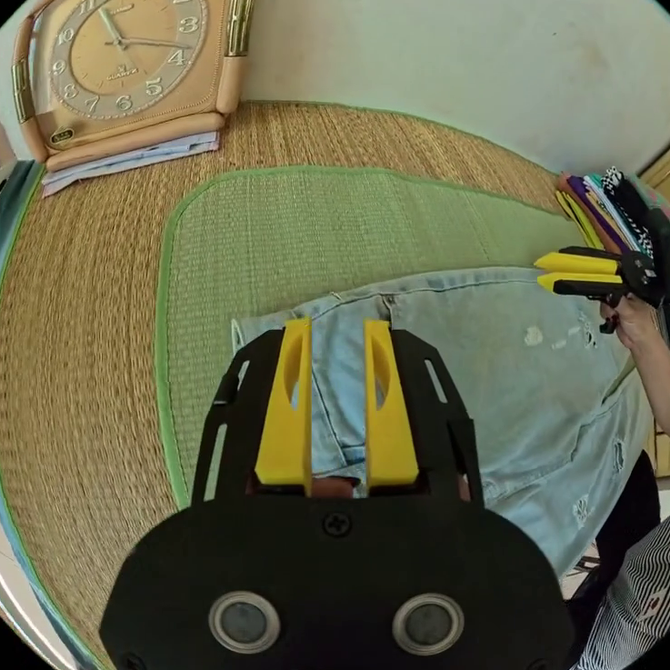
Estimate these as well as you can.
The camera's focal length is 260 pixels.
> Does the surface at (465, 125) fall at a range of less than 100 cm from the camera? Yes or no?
yes
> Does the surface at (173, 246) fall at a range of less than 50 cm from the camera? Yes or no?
yes
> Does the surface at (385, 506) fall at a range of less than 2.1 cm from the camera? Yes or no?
no
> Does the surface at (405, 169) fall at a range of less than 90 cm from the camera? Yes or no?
yes
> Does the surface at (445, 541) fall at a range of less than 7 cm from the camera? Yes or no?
yes
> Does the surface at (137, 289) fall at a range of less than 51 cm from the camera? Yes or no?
yes
